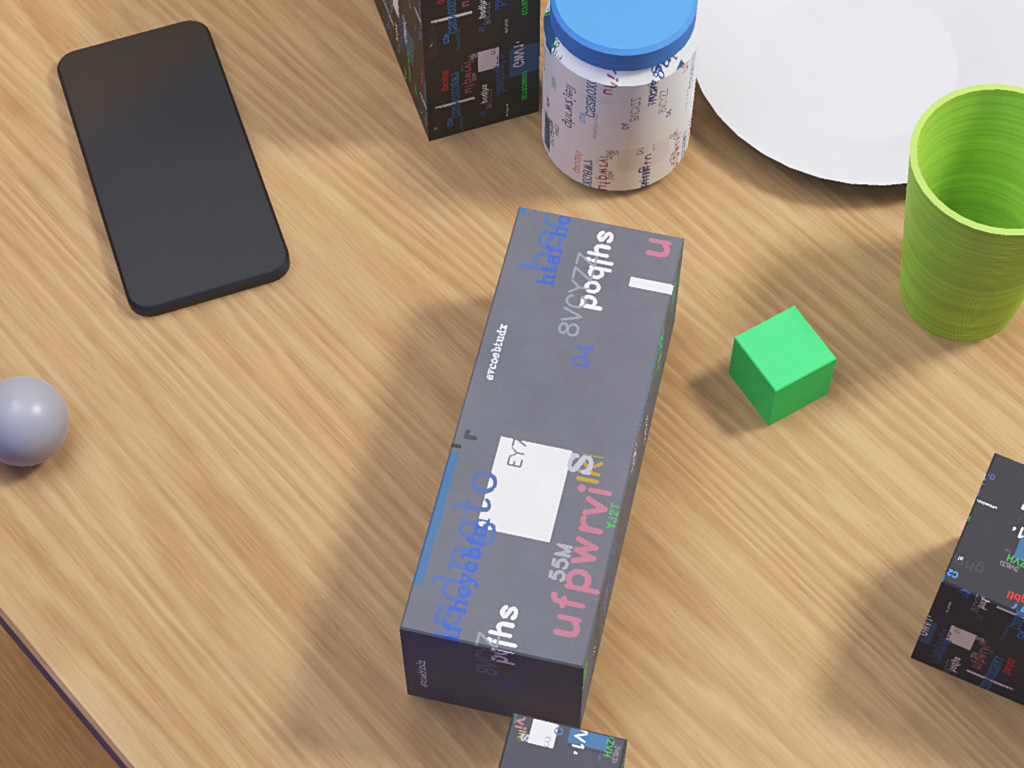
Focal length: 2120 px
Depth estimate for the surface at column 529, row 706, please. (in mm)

864 millimeters.

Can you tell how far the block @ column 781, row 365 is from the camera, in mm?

928 millimeters.

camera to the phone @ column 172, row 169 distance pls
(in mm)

1011 millimeters.

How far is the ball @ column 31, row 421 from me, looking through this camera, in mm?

911 millimeters.

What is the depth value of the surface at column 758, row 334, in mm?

936 millimeters.

